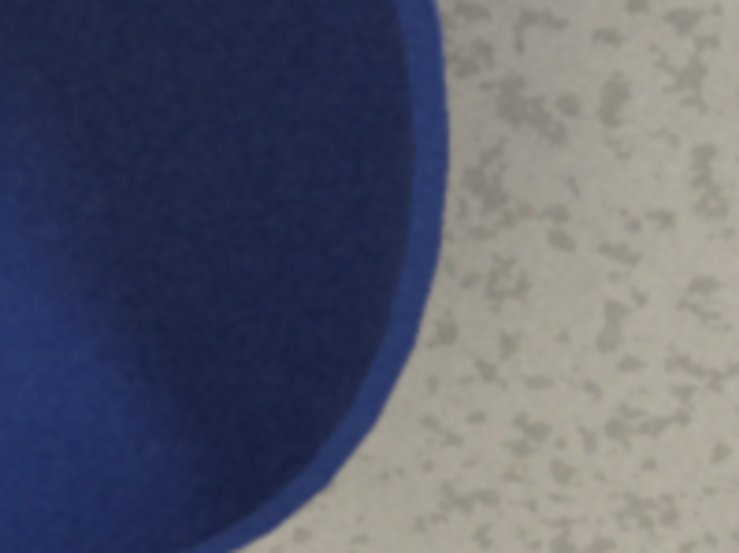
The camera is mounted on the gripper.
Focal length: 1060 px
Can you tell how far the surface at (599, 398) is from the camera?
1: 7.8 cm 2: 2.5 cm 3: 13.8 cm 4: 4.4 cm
3: 13.8 cm

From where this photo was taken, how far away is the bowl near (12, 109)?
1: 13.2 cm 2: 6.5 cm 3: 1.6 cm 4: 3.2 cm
1: 13.2 cm

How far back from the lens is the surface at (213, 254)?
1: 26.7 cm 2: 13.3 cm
2: 13.3 cm

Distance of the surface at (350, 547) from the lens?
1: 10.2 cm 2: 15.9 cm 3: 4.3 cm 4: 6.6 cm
2: 15.9 cm

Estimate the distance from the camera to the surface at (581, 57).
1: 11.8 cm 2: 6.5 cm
1: 11.8 cm

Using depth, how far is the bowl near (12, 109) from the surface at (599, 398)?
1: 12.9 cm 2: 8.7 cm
2: 8.7 cm

